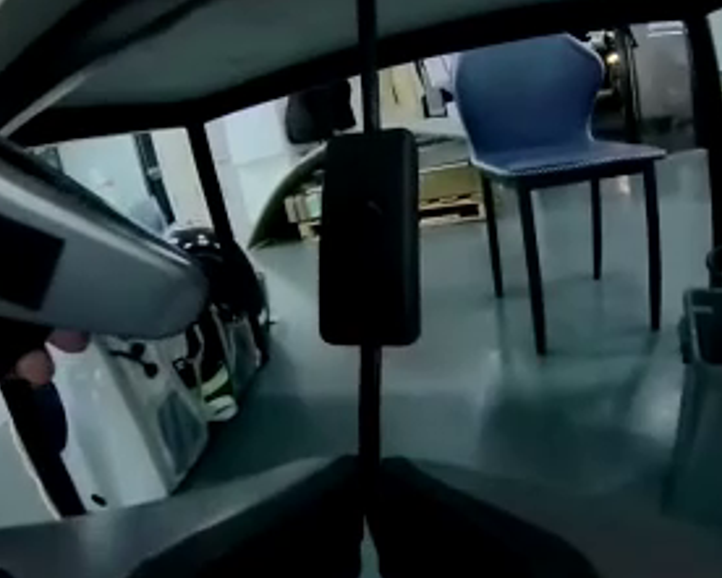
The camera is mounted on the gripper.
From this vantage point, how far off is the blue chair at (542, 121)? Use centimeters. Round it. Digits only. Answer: 101
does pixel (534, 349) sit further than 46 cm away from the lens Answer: Yes
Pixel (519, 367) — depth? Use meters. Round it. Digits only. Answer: 0.84
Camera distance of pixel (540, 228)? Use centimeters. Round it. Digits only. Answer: 169
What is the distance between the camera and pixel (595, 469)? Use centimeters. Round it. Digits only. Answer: 54
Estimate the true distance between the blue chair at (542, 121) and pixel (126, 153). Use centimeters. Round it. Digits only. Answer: 464
